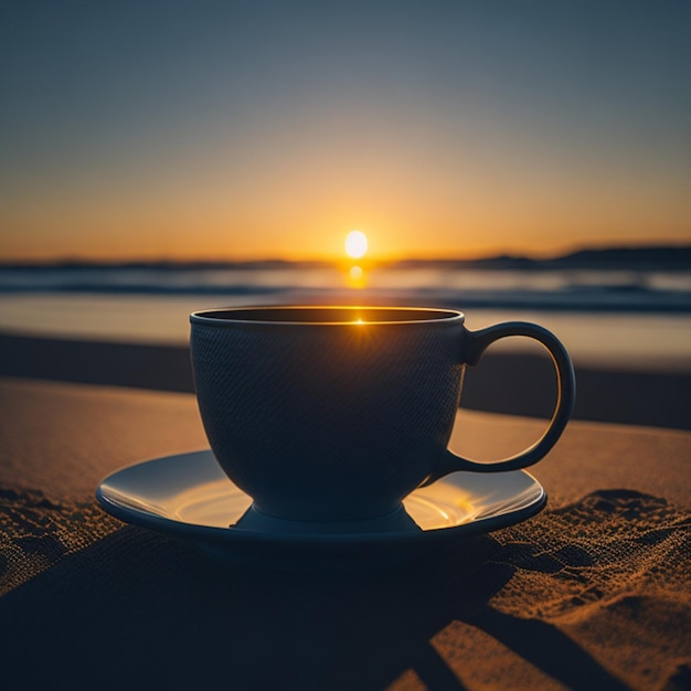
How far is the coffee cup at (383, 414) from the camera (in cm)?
24.9
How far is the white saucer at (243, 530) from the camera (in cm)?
27.3
